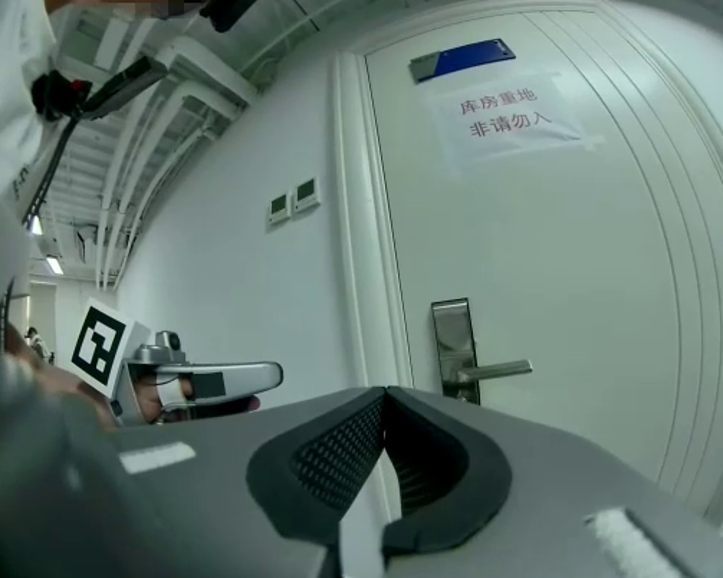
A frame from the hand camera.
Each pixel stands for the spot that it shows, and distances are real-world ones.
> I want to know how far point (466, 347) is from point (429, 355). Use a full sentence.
The actual distance between point (466, 347) and point (429, 355) is close to 7 cm.
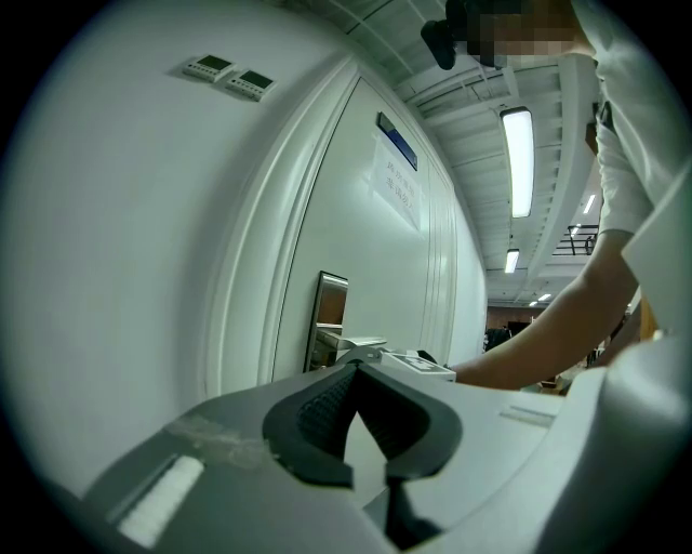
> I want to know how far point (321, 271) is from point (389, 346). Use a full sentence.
The actual distance between point (321, 271) and point (389, 346) is close to 32 cm.
